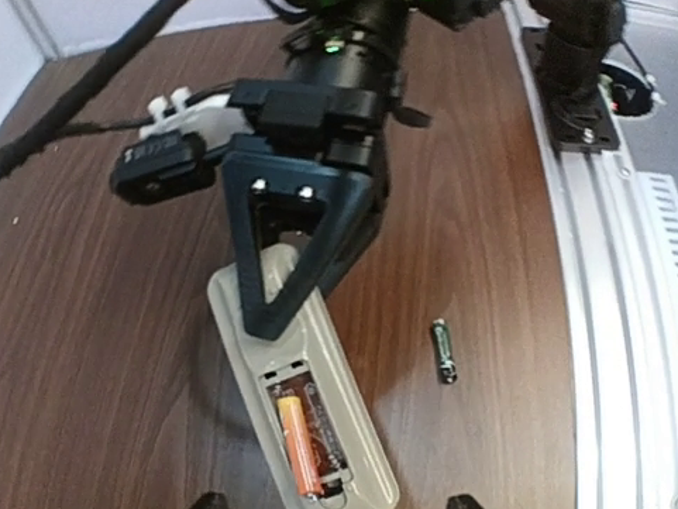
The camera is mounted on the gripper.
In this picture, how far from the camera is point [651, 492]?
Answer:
The distance from the camera to point [651, 492] is 0.235 meters.
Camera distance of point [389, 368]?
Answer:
In camera coordinates, point [389, 368] has a depth of 0.310 meters.
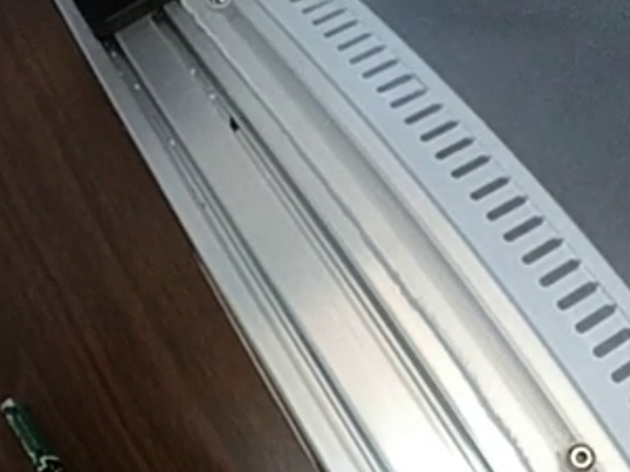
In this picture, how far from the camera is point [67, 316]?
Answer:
The distance from the camera to point [67, 316] is 0.275 meters.
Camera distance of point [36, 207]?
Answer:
In camera coordinates, point [36, 207] has a depth of 0.307 meters.
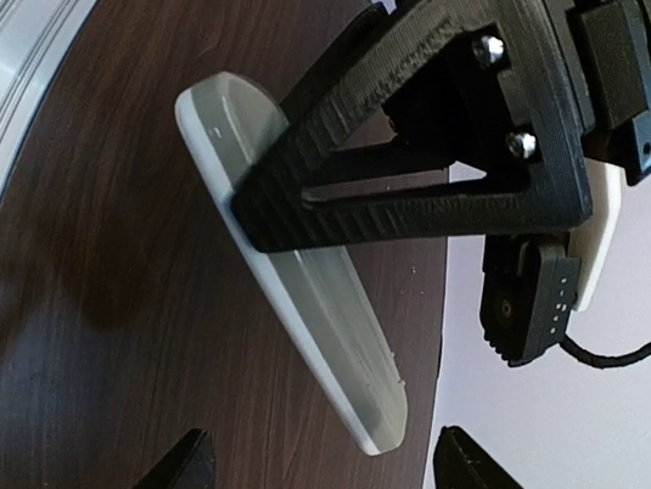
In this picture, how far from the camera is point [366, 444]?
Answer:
The distance from the camera to point [366, 444] is 0.122 meters.
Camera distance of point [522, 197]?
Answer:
In camera coordinates, point [522, 197] has a depth of 0.082 meters.
